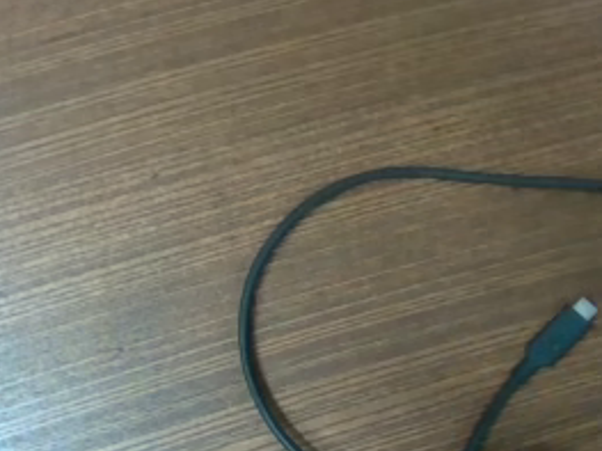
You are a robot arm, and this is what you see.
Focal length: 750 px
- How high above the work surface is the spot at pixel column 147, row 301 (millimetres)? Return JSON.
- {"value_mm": 0}
